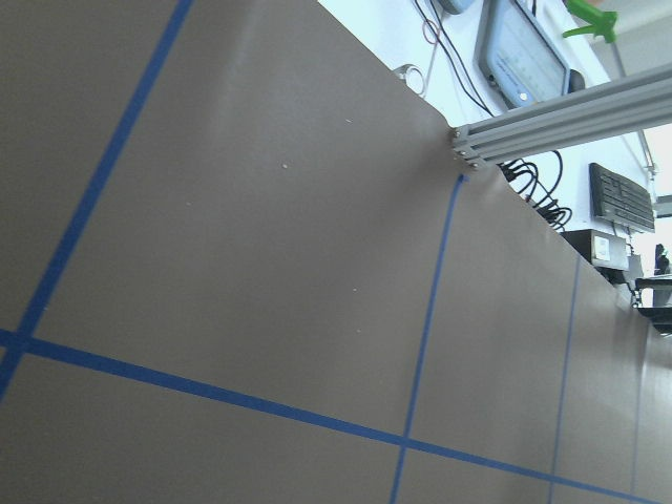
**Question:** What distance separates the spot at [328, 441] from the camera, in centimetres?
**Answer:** 46.9 cm

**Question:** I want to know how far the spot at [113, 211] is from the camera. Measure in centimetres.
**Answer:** 35.1 cm

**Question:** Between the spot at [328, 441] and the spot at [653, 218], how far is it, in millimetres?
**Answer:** 1449 mm

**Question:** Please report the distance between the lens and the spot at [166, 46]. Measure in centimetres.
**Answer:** 38.8 cm

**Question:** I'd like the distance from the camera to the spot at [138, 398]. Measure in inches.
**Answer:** 13.9 in

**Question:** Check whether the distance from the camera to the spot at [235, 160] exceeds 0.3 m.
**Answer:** Yes

